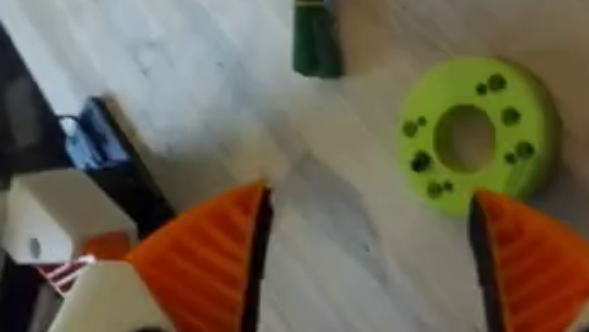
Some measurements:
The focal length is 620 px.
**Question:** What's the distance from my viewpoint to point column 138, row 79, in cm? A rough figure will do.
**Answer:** approximately 55 cm

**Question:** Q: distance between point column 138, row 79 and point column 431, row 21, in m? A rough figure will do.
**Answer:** approximately 0.29 m

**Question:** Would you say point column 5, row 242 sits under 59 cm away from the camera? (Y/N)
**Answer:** Y

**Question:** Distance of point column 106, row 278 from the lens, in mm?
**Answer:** approximately 170 mm

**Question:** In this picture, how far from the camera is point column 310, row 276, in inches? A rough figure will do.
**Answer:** approximately 17 in

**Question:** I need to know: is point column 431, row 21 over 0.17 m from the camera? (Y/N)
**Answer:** Y

